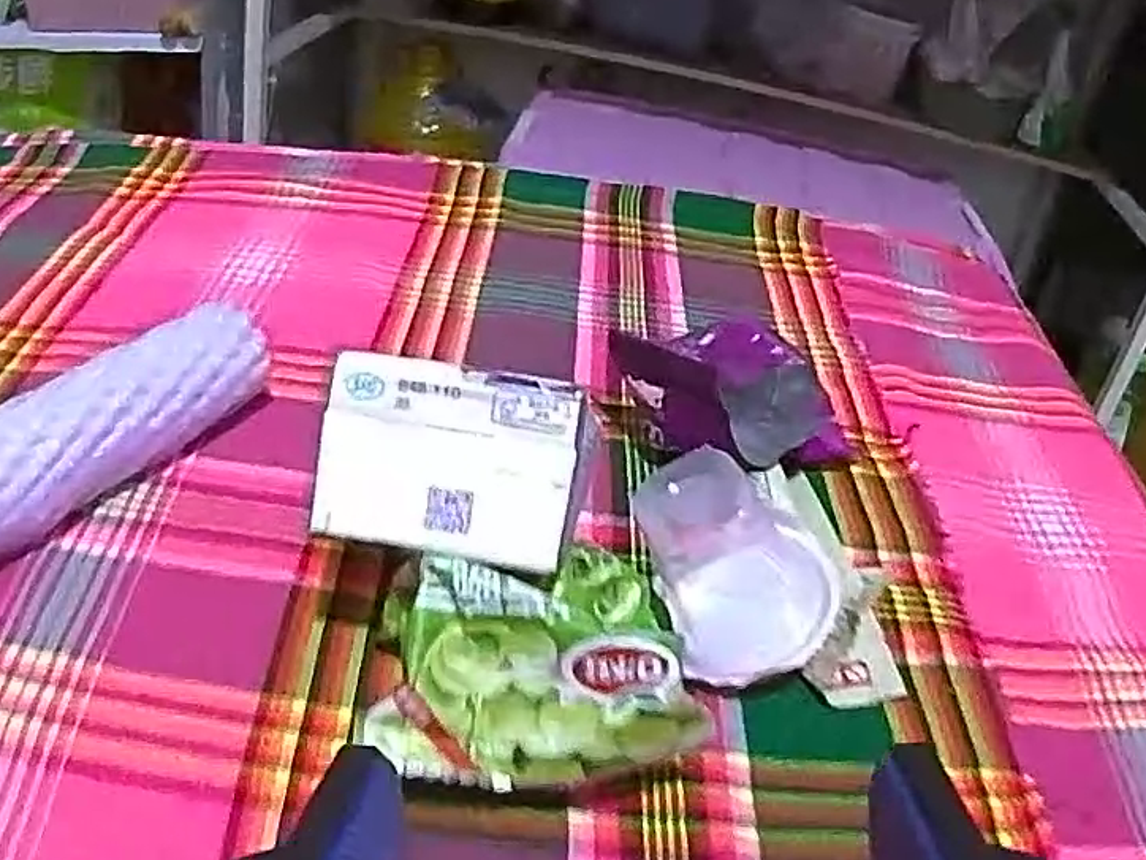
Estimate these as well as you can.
If I flick the lilac bubble-wrap roll near (x=86, y=439) sideways toward whichever left-or-right border of the image is farthest, does it go left or right?
=> right
Drag the lilac bubble-wrap roll near (x=86, y=439) horizontally toward the nearest side edge of the frame. Which of its sides is at the back, left or right?
=> right
